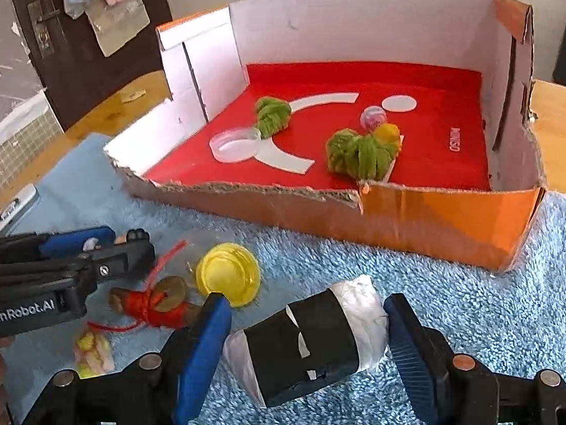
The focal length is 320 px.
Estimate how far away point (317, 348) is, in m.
0.10
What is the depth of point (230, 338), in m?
0.11
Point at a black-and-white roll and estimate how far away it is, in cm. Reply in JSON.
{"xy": [333, 334], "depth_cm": 10.4}
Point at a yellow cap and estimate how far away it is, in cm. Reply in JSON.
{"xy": [229, 267], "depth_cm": 15.1}
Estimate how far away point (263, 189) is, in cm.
12.9
